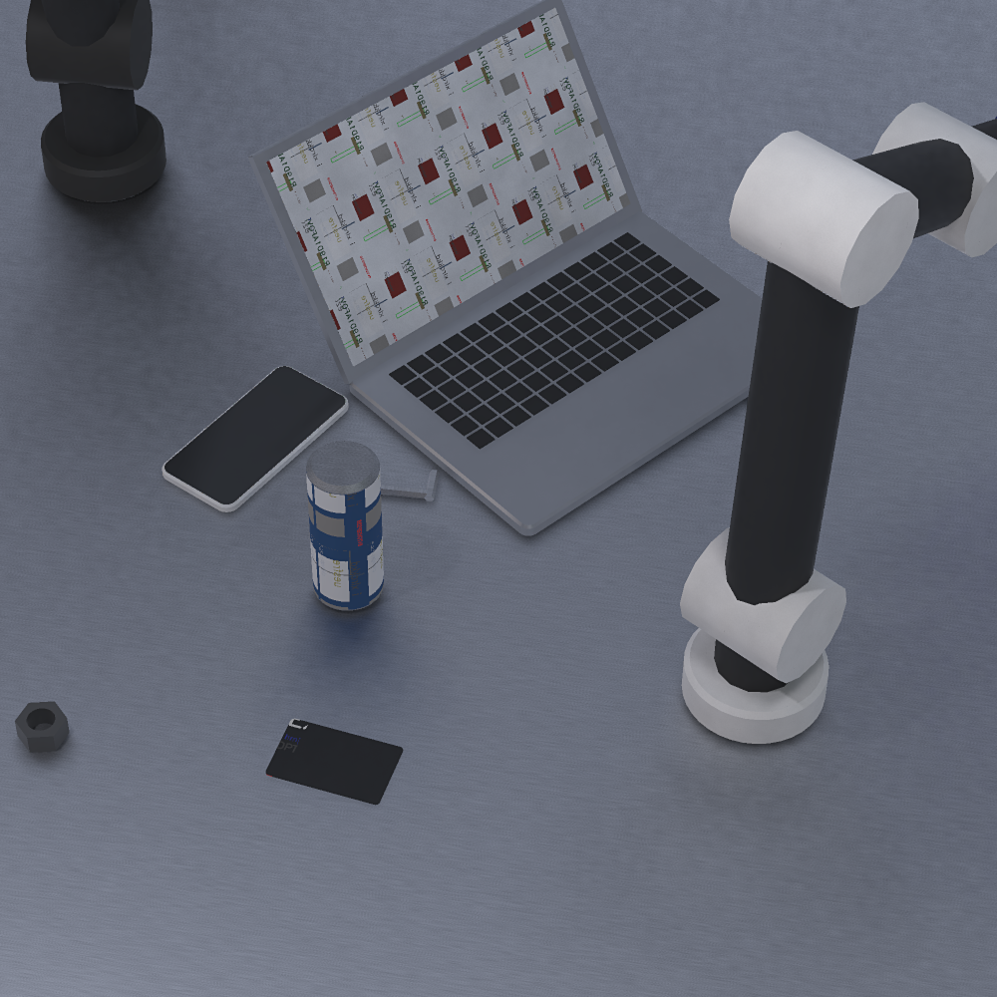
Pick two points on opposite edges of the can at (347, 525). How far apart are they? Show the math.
Physical size ≈ 5.2 cm
Edge pixels: (309, 527), (380, 524)
Size in the image = √((380 - 309)² + (527 - 524)²) = 71 px
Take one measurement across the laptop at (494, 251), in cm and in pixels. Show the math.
Physical size ≈ 37.1 cm
Edge pixels: (386, 83), (635, 468)
Size in the image = √((635 - 386)² + (468 - 83)²) = 459 px
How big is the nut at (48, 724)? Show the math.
Physical size ≈ 3.6 cm
Edge pixels: (17, 730), (67, 722)
Size in the image = √((67 - 17)² + (730 - 722)²) = 51 px
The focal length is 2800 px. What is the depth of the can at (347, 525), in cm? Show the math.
Depth = focal length × physical size / size in the image = 2800 × 5.2 / 71 = 205.1 cm
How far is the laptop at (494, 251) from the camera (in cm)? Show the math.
Depth = focal length × physical size / size in the image = 2800 × 37.1 / 459 = 226.3 cm
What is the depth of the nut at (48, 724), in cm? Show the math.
Depth = focal length × physical size / size in the image = 2800 × 3.6 / 51 = 197.6 cm
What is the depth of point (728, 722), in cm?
198.5
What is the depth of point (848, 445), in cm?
220.8
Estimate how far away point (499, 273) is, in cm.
230.7
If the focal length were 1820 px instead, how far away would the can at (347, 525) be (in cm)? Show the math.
Depth = focal length × physical size / size in the image = 1820 × 5.2 / 71 = 133.3 cm
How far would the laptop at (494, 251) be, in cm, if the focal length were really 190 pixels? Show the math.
Depth = focal length × physical size / size in the image = 190 × 37.1 / 459 = 15.4 cm
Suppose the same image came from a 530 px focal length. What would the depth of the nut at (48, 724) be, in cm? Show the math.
Depth = focal length × physical size / size in the image = 530 × 3.6 / 51 = 37.4 cm
